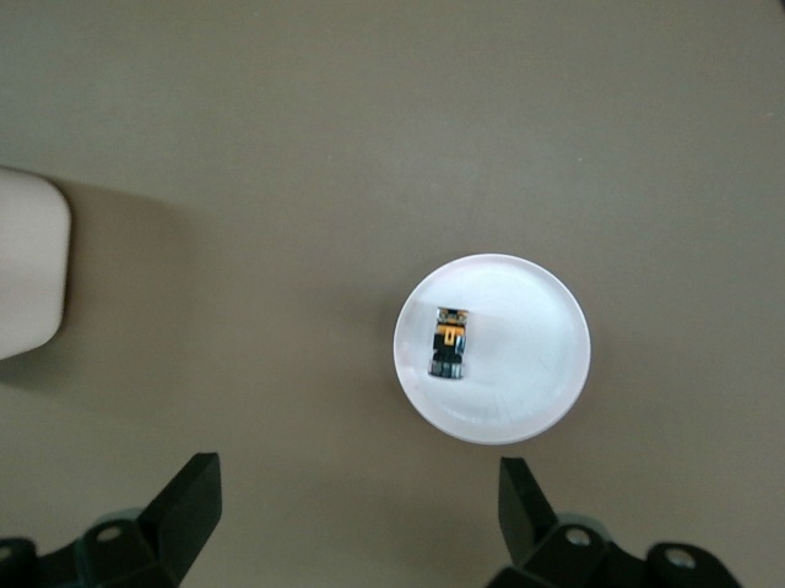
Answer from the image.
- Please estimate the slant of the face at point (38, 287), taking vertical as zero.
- 10 deg
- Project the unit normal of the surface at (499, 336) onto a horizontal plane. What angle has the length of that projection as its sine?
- 1 deg
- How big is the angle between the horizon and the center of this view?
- 78 deg
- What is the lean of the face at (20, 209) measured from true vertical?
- 16 deg
